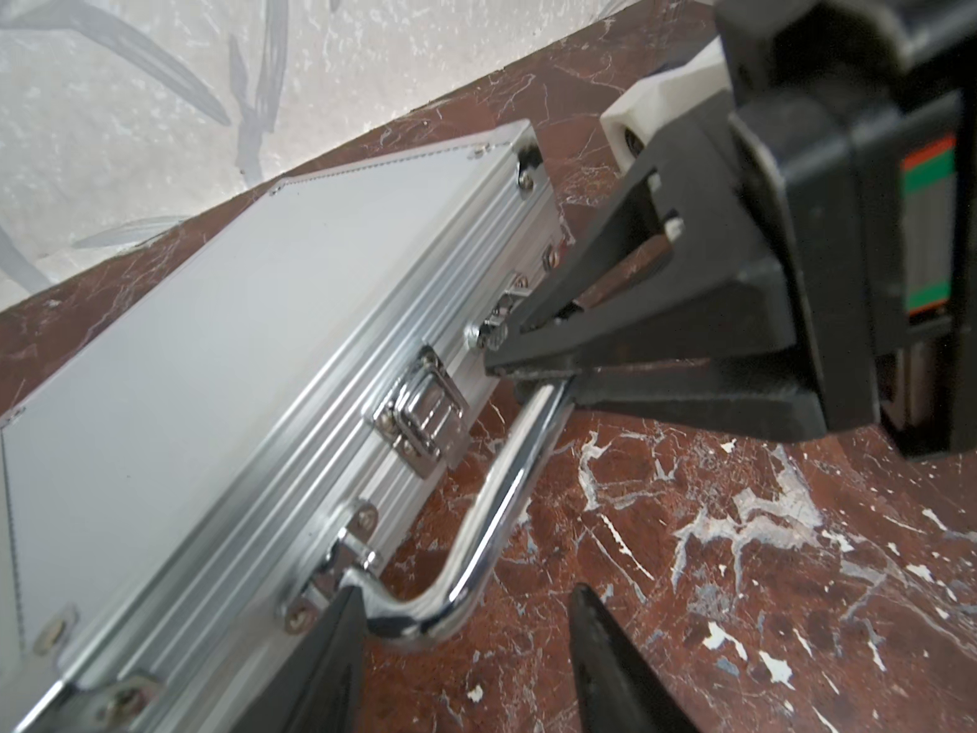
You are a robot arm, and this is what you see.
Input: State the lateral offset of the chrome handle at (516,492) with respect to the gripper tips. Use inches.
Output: Right: 0.5 in.
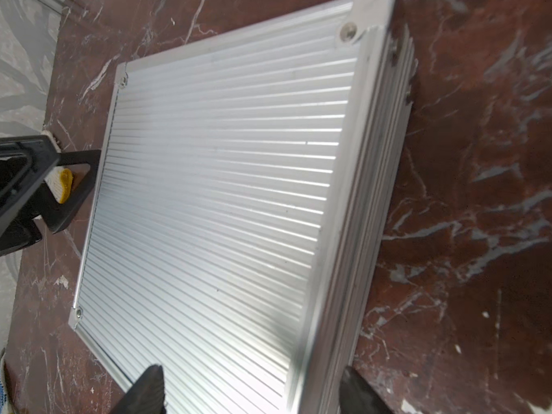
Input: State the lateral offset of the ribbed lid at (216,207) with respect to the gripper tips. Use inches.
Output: Left: 0.7 in.
